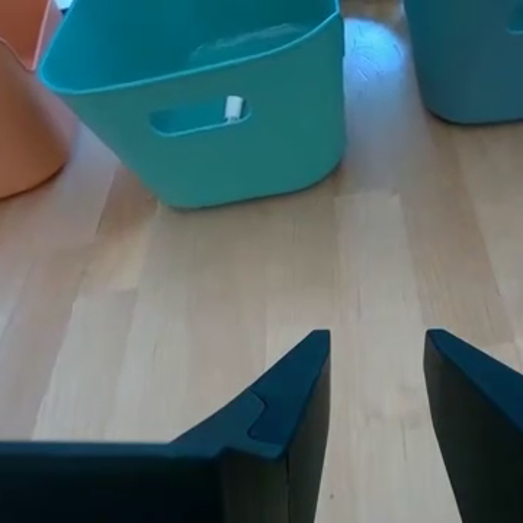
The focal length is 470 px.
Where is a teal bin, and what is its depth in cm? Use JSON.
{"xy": [198, 80], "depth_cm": 25.5}
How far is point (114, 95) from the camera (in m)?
0.26
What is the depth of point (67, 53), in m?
0.30
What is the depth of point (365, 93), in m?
0.41
